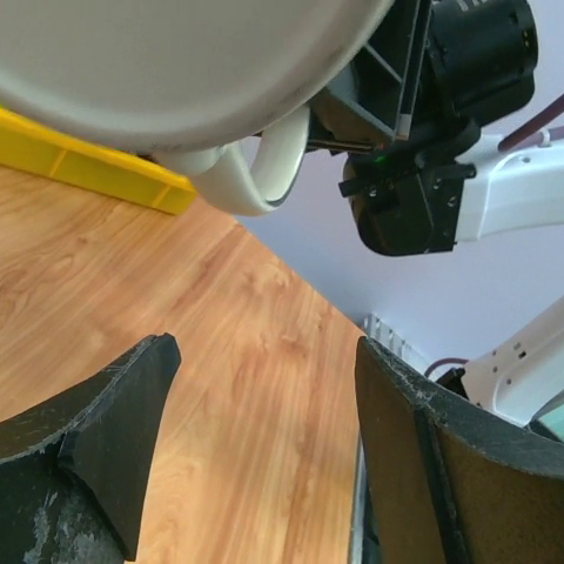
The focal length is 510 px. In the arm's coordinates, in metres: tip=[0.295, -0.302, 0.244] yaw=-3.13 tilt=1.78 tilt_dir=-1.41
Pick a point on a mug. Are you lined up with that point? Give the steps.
Mug: at (143, 58)
Going straight down, the gripper lands: below the image
Gap right in the image ≈ -0.064 m
Gap up in the image ≈ -0.022 m, ignoring height (the point only appears above the landing spot because of the viewpoint)
Image right, in the arm's axes = (cos(yaw), sin(yaw)) = (cos(-3.13), sin(-3.13)) = (-1.000, -0.012)
Image up, in the arm's axes = (-sin(yaw), cos(yaw)) = (0.012, -1.000)
Move = gap right · image right + gap up · image up = -0.064 · (-1.000, -0.012) + (-0.022) · (0.012, -1.000) = (0.064, 0.023) m
Target = tip + move = (0.295, -0.302) + (0.064, 0.023) = (0.359, -0.279) m
Distance to move = √(0.064² + 0.023²) = 0.068 m
Lined up (within 0.02 m)? 0.068 ≥ 0.02, so no
